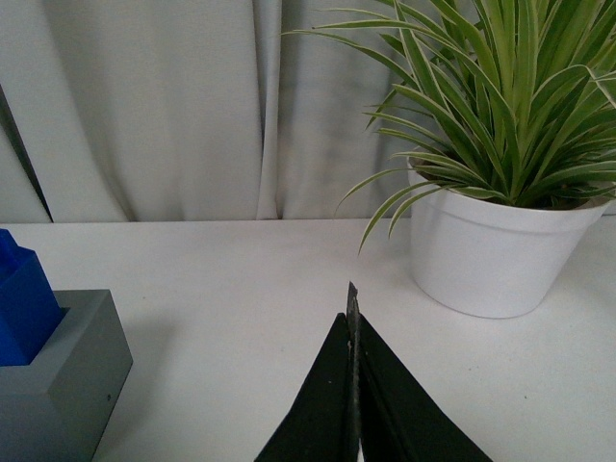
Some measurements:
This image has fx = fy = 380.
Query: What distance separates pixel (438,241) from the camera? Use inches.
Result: I'd estimate 14.4 inches.
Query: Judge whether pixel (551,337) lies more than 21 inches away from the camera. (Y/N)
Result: N
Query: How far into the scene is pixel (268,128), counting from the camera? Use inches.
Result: The depth is 18.2 inches.
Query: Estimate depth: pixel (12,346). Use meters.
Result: About 0.219 meters from the camera.
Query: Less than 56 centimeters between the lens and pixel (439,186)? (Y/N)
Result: Y
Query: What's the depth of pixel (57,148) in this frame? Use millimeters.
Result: Looks like 475 millimeters.
